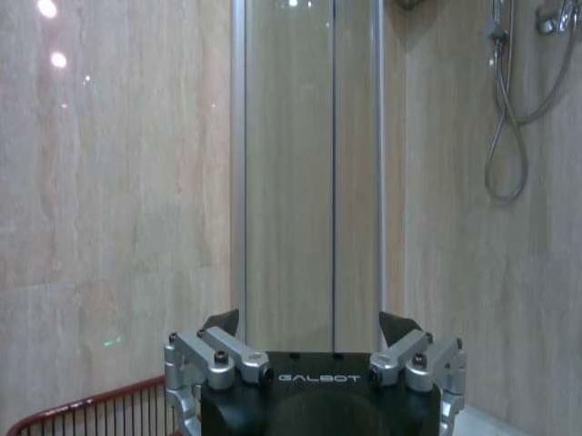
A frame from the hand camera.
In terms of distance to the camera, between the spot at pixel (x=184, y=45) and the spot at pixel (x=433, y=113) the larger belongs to the spot at pixel (x=433, y=113).
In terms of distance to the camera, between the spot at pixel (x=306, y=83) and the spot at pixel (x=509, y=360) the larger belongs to the spot at pixel (x=509, y=360).
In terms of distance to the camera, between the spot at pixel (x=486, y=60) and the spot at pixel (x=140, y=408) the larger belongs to the spot at pixel (x=486, y=60).
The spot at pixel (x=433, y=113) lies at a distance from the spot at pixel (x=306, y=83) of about 84.6 centimetres.
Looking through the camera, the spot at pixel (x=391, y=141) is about 126.4 centimetres away.
